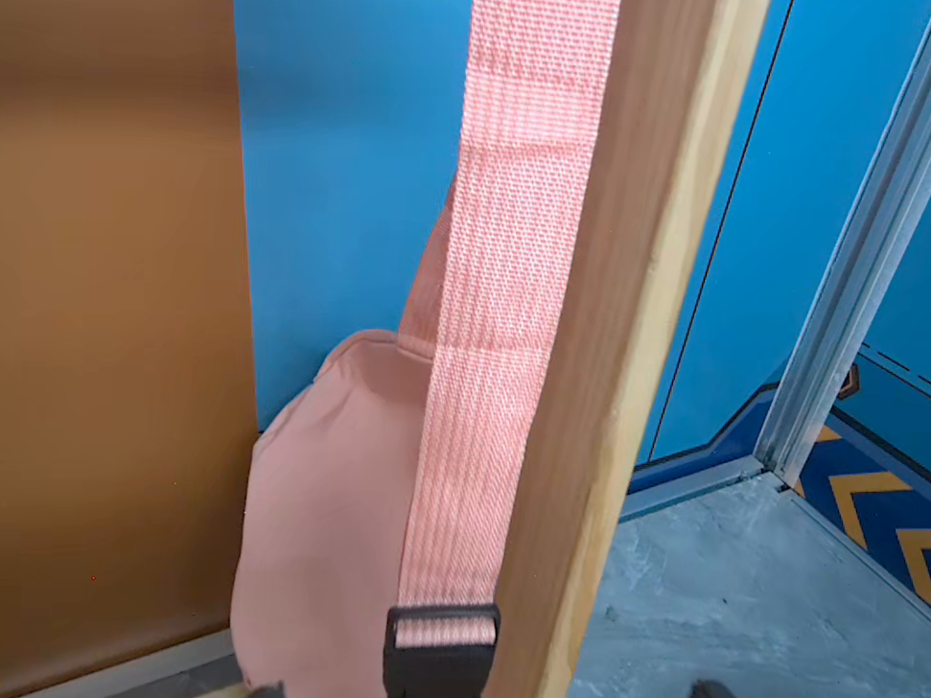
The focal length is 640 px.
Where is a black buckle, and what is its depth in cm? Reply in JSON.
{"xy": [431, 678], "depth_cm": 24.7}
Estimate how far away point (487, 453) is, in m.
0.222
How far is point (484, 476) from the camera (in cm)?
22.5
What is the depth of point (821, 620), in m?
0.563
